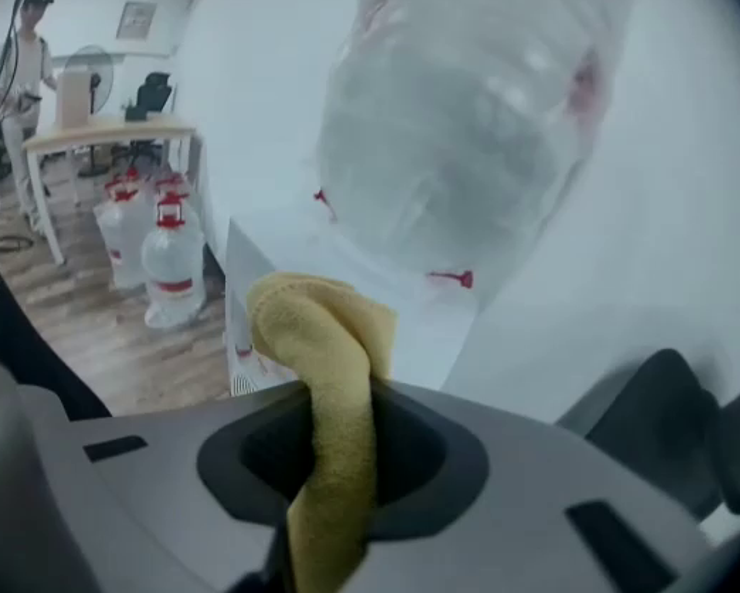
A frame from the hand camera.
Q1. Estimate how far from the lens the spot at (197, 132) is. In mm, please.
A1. 880 millimeters

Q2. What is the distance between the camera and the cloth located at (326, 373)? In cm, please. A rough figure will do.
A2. 9 centimeters

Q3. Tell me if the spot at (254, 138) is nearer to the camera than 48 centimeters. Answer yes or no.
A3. no

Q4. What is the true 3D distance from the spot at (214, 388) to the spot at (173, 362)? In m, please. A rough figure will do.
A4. 0.22 meters

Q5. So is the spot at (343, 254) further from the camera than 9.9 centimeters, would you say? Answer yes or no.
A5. yes

